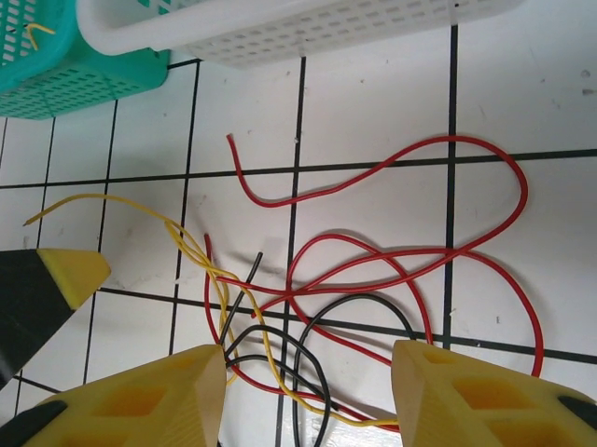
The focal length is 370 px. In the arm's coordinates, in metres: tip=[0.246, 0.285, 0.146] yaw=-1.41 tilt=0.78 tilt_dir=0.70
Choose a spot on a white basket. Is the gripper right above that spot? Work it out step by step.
White basket: pixel (366, 20)
Going straight down, the gripper lands at: (411, 324)
Offset right in the picture ≈ -0.003 m
Offset up in the picture ≈ 0.163 m
Picture right, in the arm's axes = (cos(yaw), sin(yaw)) = (cos(-1.41), sin(-1.41)) = (0.160, -0.987)
Picture up, in the arm's axes = (-sin(yaw), cos(yaw)) = (0.987, 0.160)
Move = offset right × picture right + offset up × picture up = -0.003 × (0.160, -0.987) + 0.163 × (0.987, 0.160) = (0.160, 0.029) m
Goal = tip + move = (0.246, 0.285) + (0.160, 0.029) = (0.406, 0.314) m
Distance to move = √(0.160² + 0.029²) = 0.163 m
Lined up (within 0.02 m)? 0.163 ≥ 0.02, so no
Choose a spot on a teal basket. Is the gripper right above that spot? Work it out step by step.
Teal basket: pixel (62, 76)
Going straight down, the gripper lands at: (411, 324)
Offset right in the picture ≈ -0.221 m
Offset up in the picture ≈ 0.179 m
Picture right, in the arm's axes = (cos(yaw), sin(yaw)) = (cos(-1.41), sin(-1.41)) = (0.160, -0.987)
Picture up, in the arm's axes = (-sin(yaw), cos(yaw)) = (0.987, 0.160)
Move = offset right × picture right + offset up × picture up = -0.221 × (0.160, -0.987) + 0.179 × (0.987, 0.160) = (0.141, 0.247) m
Goal = tip + move = (0.246, 0.285) + (0.141, 0.247) = (0.387, 0.532) m
Distance to move = √(0.141² + 0.247²) = 0.284 m
Lined up (within 0.02 m)? 0.284 ≥ 0.02, so no
